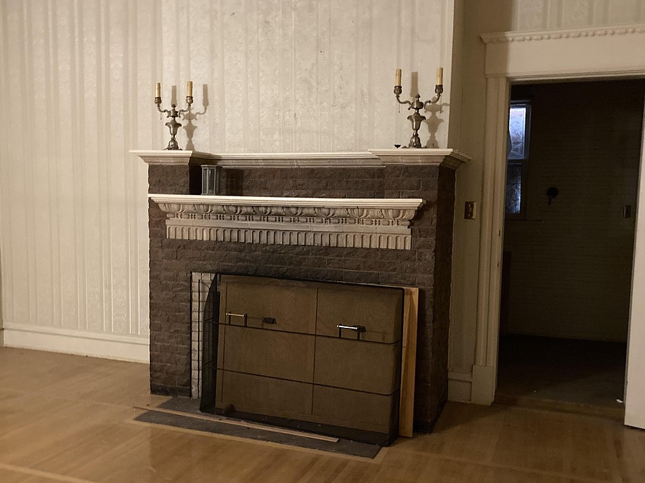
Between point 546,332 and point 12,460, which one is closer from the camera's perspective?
point 12,460

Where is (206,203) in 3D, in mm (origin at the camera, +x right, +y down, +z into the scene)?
(-696, -228, 3642)

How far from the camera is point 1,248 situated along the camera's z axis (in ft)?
16.4

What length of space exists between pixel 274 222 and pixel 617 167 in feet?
11.2

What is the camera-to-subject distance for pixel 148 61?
14.5ft

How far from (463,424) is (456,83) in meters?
1.99

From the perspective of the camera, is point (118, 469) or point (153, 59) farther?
point (153, 59)

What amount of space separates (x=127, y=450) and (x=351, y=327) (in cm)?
130

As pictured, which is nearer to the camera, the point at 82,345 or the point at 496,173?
the point at 496,173

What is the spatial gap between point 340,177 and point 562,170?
2.87m

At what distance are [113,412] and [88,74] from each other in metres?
2.57

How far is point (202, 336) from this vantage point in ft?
12.4

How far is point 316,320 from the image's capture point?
3320mm

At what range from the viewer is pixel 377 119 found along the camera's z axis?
356 cm

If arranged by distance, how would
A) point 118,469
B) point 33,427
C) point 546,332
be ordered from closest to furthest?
point 118,469
point 33,427
point 546,332

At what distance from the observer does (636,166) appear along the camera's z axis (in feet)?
17.3

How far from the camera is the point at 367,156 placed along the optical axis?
347cm

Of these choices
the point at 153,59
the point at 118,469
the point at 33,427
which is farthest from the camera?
the point at 153,59

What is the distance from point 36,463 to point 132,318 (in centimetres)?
184

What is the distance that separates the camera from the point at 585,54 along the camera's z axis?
11.4 ft

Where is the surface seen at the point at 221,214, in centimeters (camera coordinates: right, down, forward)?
(-61, -16, 368)

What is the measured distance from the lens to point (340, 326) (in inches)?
128

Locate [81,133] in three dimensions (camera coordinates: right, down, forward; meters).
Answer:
(-1.85, -0.83, 4.68)
